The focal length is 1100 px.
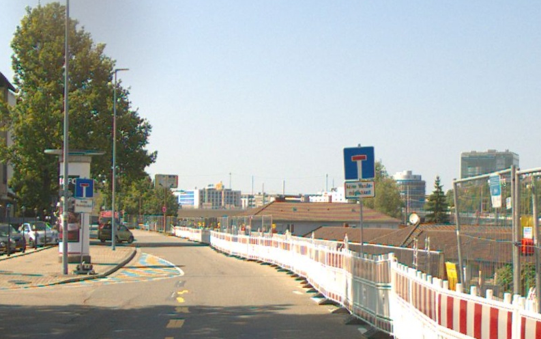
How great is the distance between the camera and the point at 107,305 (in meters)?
22.4

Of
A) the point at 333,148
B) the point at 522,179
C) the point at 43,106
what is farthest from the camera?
the point at 43,106

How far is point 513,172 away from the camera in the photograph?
9668 millimetres

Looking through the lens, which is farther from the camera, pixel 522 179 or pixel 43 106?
pixel 43 106

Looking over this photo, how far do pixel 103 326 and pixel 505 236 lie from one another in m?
9.36

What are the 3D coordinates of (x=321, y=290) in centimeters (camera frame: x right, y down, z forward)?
(112, 252, 2416)

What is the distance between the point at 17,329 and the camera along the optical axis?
58.2ft

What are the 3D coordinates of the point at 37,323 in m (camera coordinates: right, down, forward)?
(-3.92, 2.46, 18.47)

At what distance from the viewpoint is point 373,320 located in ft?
52.7

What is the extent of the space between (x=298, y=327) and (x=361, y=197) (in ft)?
15.7

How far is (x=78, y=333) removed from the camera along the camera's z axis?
16552 millimetres

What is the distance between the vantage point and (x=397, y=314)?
44.0ft

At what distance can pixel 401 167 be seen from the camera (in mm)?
21042

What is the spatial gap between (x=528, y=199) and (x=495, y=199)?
1325mm

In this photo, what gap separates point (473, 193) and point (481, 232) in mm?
431

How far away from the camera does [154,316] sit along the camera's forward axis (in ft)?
63.5

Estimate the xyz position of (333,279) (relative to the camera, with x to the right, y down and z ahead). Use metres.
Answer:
(1.24, 2.04, 21.50)

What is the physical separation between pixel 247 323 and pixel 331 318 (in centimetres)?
161

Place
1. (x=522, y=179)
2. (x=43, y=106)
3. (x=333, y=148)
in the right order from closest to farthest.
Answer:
(x=522, y=179)
(x=333, y=148)
(x=43, y=106)

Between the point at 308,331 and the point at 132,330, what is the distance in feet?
9.12

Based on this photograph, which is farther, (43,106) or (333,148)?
(43,106)

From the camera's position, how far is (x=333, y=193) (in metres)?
21.1
